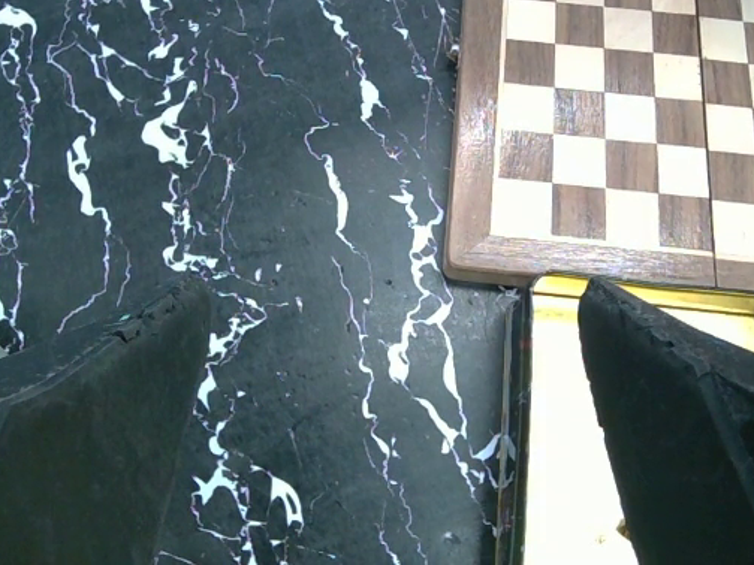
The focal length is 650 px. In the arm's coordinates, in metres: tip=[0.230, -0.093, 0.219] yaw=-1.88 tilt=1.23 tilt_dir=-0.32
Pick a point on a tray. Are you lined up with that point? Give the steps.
Tray: at (561, 523)
Going straight down, the gripper lands at: (383, 382)
Offset right in the picture ~ 0.089 m
Offset up in the picture ~ -0.069 m
Picture right, in the arm's axes = (cos(yaw), sin(yaw)) = (cos(-1.88), sin(-1.88)) = (-0.304, -0.953)
Picture up, in the arm's axes = (-sin(yaw), cos(yaw)) = (0.953, -0.304)
Move = offset right * picture right + offset up * picture up = 0.089 * (-0.304, -0.953) + (-0.069) * (0.953, -0.304) = (-0.093, -0.064) m
Goal = tip + move = (0.230, -0.093) + (-0.093, -0.064) = (0.137, -0.157) m
Distance to move = sqrt((-0.093)**2 + (-0.064)**2) = 0.113 m
Lined up (within 0.02 m)? 0.113 >= 0.02, so no
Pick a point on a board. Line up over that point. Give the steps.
Board: at (645, 169)
Going straight down, the gripper lands at: (383, 382)
Offset right in the picture ~ 0.145 m
Offset up in the picture ~ 0.114 m
Picture right, in the arm's axes = (cos(yaw), sin(yaw)) = (cos(-1.88), sin(-1.88)) = (-0.304, -0.953)
Picture up, in the arm's axes = (-sin(yaw), cos(yaw)) = (0.953, -0.304)
Move = offset right * picture right + offset up * picture up = 0.145 * (-0.304, -0.953) + 0.114 * (0.953, -0.304) = (0.065, -0.173) m
Goal = tip + move = (0.230, -0.093) + (0.065, -0.173) = (0.295, -0.266) m
Distance to move = sqrt(0.065**2 + (-0.173)**2) = 0.185 m
Lined up before the move (within 0.02 m)? 0.185 >= 0.02, so no
